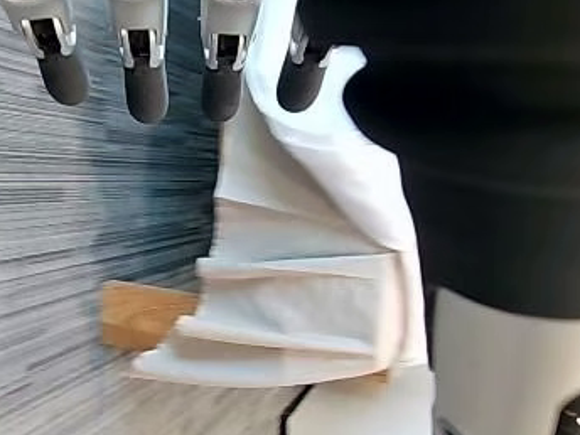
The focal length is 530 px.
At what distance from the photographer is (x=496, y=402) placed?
107mm

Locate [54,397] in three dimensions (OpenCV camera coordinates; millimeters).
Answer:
(-360, 276, 767)

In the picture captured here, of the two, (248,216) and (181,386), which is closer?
(248,216)

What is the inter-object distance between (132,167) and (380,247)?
0.44 metres

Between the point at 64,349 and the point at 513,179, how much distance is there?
2.726ft

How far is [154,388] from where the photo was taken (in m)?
0.99

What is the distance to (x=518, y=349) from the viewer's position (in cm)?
9.6

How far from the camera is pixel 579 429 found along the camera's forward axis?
4.27 inches

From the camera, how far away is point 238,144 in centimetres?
86.4

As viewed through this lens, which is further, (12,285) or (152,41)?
(12,285)

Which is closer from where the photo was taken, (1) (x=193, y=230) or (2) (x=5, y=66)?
(2) (x=5, y=66)

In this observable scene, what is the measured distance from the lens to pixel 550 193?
0.07m

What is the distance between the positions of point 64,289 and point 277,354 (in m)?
0.36

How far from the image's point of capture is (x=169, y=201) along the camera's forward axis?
1.00 m

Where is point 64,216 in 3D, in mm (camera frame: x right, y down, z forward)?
(-343, -1, 767)

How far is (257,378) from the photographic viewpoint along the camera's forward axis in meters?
0.86

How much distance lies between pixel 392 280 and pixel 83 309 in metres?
0.49

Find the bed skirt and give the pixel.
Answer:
(295,280)
